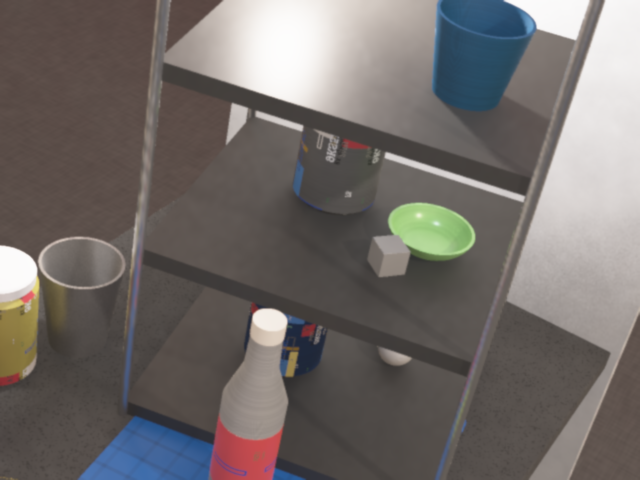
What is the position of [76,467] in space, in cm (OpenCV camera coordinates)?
(-23.8, 22.3, 115.4)

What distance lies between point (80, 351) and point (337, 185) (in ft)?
1.119

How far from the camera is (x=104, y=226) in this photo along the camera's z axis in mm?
2632

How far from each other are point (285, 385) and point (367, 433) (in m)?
0.106

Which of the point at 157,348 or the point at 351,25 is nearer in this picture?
the point at 351,25

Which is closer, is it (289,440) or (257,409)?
(257,409)

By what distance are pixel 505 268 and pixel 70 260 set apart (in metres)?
0.523

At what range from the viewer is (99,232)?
2.611 metres

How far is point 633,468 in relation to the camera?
2286 millimetres

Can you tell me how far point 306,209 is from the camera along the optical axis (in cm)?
120.2

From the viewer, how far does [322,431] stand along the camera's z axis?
1227 millimetres

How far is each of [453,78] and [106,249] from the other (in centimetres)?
46.8

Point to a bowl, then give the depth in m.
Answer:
[431, 231], 1.200 m

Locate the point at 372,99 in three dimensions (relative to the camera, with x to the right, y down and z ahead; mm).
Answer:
(44, -119, 999)

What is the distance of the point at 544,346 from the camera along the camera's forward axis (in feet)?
4.710

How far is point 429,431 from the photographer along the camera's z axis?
1.254 m

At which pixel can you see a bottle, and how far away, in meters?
(253, 406), 1.045 meters

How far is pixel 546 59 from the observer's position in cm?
112.4

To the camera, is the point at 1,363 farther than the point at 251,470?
Yes
